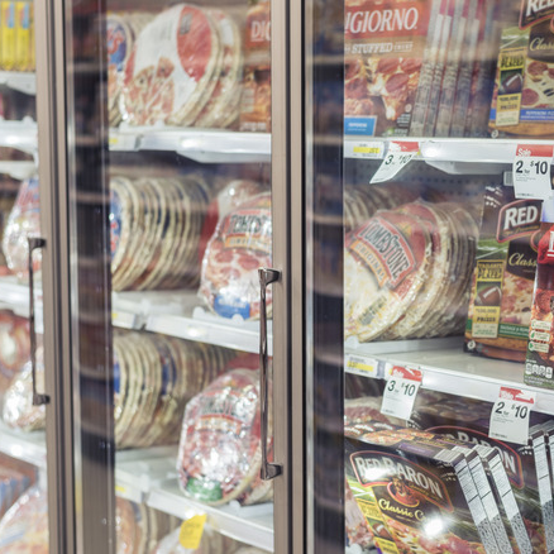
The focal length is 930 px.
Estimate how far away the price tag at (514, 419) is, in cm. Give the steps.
Edges: (515, 388), (506, 442)
True size: about 9.9 cm
Size in pixels = sqrt((515 - 506)^2 + (442 - 388)^2) = 55 px
Distance from the camera = focal length * true size / size in pixels = 930 * 9.9 / 55 = 167.4 cm
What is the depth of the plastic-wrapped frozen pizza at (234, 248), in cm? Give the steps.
Edges: (262, 192), (227, 318)
True size: about 32.6 cm
Size in pixels = sqrt((262 - 227)^2 + (318 - 192)^2) = 131 px
Distance from the camera = focal length * true size / size in pixels = 930 * 32.6 / 131 = 231.4 cm
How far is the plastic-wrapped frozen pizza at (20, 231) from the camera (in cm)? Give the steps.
Edges: (24, 180), (24, 278)
True size: about 30.7 cm
Size in pixels = 278 - 180 = 98 px
Distance from the camera = focal length * true size / size in pixels = 930 * 30.7 / 98 = 291.3 cm
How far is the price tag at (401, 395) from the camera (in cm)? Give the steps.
Edges: (407, 365), (398, 419)
True size: about 10.6 cm
Size in pixels = sqrt((407 - 398)^2 + (419 - 365)^2) = 55 px
Distance from the camera = focal length * true size / size in pixels = 930 * 10.6 / 55 = 179.2 cm
